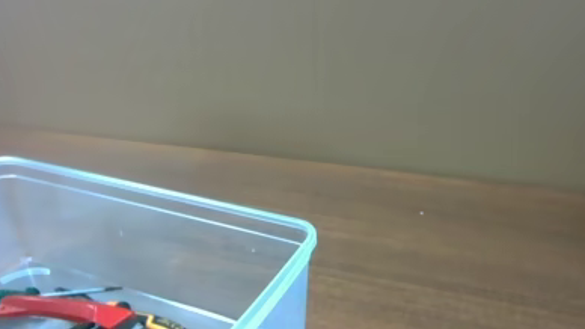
closest between pixel <118, 151> and pixel <64, 281>	pixel <64, 281>
pixel <287, 233> depth (from camera) (centimetres)	33.2
measured distance pixel <118, 151> to pixel <64, 281> (centimetres)	30.9
